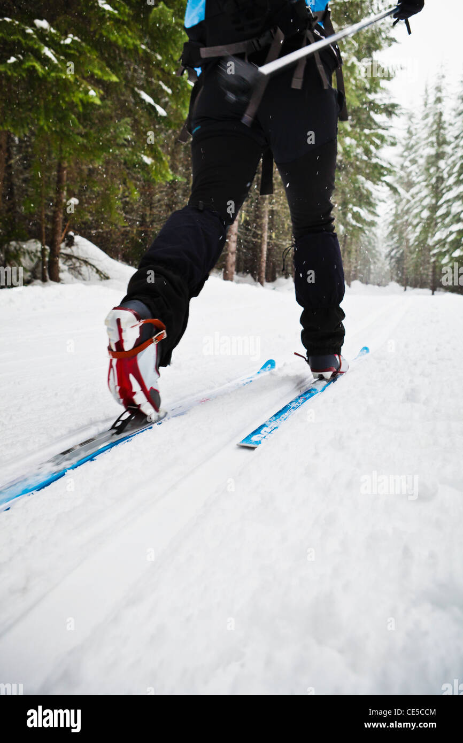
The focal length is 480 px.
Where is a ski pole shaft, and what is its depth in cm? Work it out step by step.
Location: (322, 44)
Edges: (260, 72), (395, 9)
Size in the image = sqrt((395 - 260)^2 + (72 - 9)^2) = 149 px
Actual size: about 44.9 cm
Depth = focal length * actual size / size in the image = 480 * 44.9 / 149 = 144.6 cm
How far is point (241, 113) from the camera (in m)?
1.482
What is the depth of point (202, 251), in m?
1.372
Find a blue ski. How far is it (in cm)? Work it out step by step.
Location: (288, 411)
Edges: (238, 445), (369, 348)
Size in the image = sqrt((369 - 238)^2 + (445 - 348)^2) = 163 px
Actual size: about 44.9 cm
Depth = focal length * actual size / size in the image = 480 * 44.9 / 163 = 132.2 cm
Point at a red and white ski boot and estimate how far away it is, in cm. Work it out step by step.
Location: (134, 357)
Edges: (130, 301), (142, 412)
Size in the image = sqrt((142 - 130)^2 + (412 - 301)^2) = 112 px
Actual size: about 28.7 cm
Depth = focal length * actual size / size in the image = 480 * 28.7 / 112 = 123.0 cm
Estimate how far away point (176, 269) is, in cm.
130.8
